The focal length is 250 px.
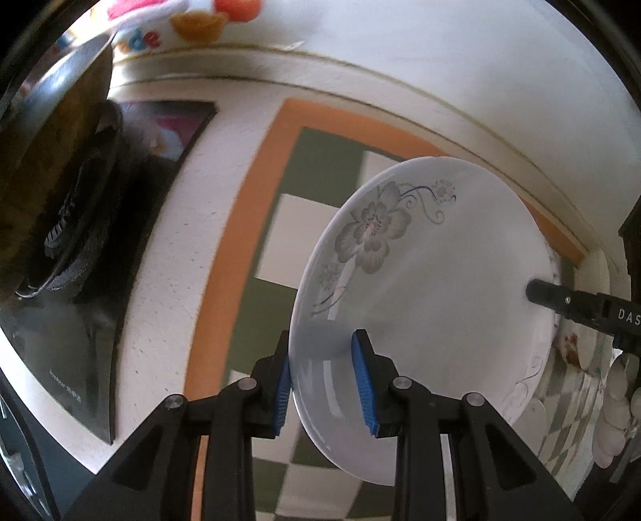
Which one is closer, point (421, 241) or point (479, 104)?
point (421, 241)

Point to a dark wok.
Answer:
(52, 180)

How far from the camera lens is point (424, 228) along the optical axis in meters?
0.133

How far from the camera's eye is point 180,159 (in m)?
0.202

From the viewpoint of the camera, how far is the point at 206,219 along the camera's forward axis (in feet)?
0.652

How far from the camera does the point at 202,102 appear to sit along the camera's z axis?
0.216 meters

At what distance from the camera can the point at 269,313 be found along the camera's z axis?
195mm

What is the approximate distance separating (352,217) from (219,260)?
13.3 cm

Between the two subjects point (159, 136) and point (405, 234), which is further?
point (159, 136)

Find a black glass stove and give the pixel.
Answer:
(64, 341)

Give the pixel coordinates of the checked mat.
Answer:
(321,168)

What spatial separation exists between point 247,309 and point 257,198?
3.81 inches

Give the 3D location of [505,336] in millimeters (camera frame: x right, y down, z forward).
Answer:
(145, 51, 150)

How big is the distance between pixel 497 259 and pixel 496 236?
0.018 m

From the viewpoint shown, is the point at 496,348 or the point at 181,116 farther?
the point at 181,116

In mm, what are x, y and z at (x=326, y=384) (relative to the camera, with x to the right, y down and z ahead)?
(2, 58, 117)

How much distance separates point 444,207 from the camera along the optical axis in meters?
0.131

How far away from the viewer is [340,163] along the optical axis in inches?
8.95

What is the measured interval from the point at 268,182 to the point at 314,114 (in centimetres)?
10.4

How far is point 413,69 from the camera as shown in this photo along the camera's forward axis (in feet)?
0.630
